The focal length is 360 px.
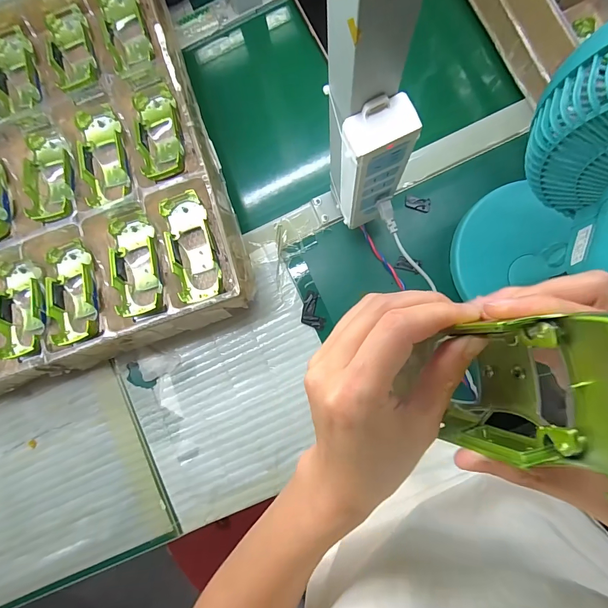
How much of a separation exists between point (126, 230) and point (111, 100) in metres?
0.157

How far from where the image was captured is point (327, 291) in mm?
495

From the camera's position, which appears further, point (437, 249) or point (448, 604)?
point (437, 249)

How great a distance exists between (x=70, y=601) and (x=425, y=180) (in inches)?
75.74

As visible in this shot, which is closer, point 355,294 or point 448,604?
point 448,604

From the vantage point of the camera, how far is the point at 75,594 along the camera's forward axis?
1411 millimetres

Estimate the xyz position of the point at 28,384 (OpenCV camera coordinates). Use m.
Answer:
(-0.387, 0.112, 0.503)

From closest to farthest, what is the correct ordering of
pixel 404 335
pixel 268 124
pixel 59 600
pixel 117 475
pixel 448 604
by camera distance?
1. pixel 404 335
2. pixel 448 604
3. pixel 117 475
4. pixel 268 124
5. pixel 59 600

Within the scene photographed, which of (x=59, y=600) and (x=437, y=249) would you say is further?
(x=59, y=600)

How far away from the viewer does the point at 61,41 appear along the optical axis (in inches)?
19.19

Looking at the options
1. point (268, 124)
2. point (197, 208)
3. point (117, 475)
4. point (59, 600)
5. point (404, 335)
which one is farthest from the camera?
point (59, 600)

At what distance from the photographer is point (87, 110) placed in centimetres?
46.0

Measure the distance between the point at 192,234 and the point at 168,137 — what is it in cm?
13.9

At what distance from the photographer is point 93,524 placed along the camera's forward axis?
0.492 metres

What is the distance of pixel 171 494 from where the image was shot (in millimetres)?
491

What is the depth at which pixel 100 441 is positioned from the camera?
0.505 metres

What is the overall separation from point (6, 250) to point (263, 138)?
50.5 centimetres

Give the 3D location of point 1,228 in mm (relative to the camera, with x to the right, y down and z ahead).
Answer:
(-374, -93, 444)

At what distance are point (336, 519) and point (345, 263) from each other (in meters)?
0.355

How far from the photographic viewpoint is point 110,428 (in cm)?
50.5

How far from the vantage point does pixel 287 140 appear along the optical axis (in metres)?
0.786

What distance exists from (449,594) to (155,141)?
536mm

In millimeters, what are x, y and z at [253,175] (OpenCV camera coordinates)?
(-110, -280, 780)
